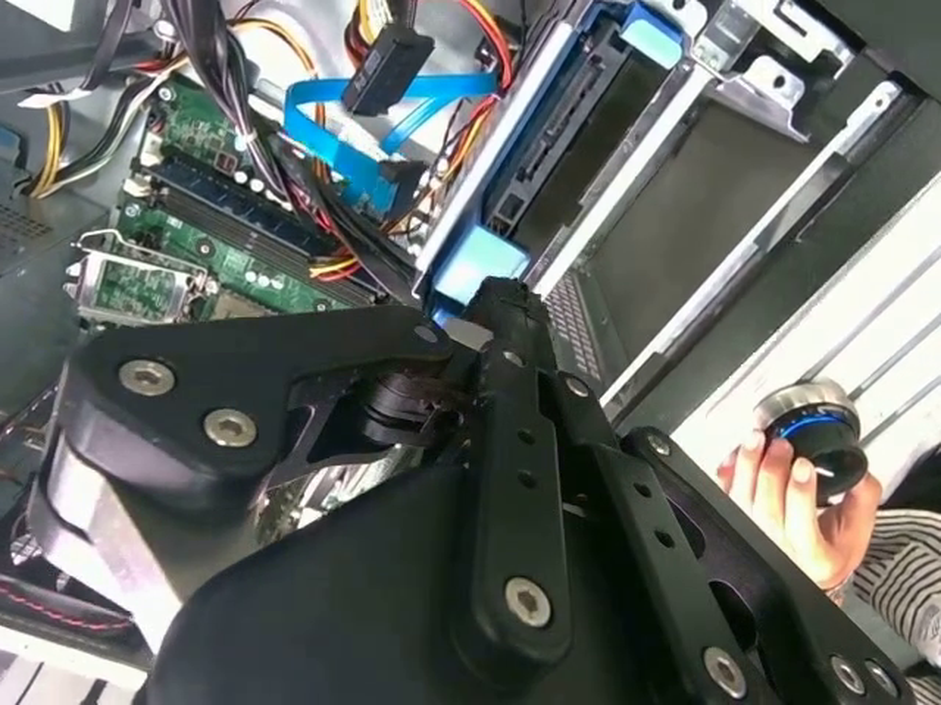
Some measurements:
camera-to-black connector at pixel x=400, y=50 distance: 14 cm
